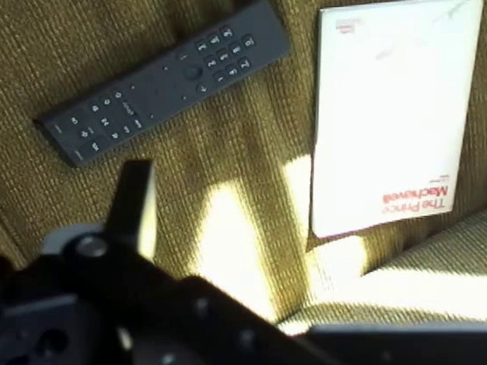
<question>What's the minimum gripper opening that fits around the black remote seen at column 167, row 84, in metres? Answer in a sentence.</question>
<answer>In reality, the black remote seen at column 167, row 84 is 0.042 metres wide.</answer>
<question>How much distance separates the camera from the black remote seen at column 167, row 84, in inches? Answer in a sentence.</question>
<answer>The distance from the camera to the black remote seen at column 167, row 84 is 16.9 inches.</answer>
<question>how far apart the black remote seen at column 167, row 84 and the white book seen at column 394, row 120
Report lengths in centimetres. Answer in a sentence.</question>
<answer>Between the black remote seen at column 167, row 84 and the white book seen at column 394, row 120, the distance is 18.5 centimetres.</answer>
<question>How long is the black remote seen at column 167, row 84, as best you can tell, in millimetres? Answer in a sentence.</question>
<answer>The estimated length of the black remote seen at column 167, row 84 is 173 millimetres.</answer>
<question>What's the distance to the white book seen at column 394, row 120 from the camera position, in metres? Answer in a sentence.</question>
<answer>The white book seen at column 394, row 120 sits 0.494 metres from the camera.</answer>
